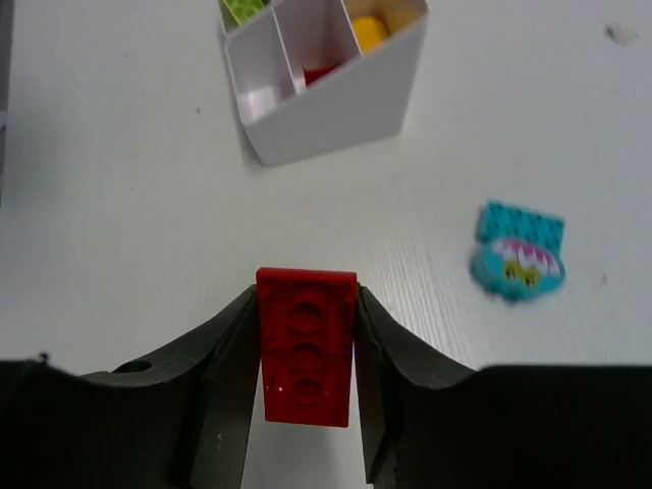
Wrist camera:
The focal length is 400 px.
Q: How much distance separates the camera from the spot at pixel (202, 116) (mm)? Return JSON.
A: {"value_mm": 410}
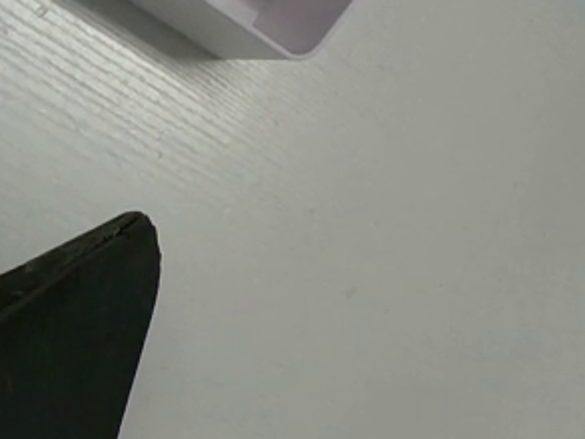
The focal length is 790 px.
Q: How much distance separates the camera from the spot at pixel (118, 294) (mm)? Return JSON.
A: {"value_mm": 137}
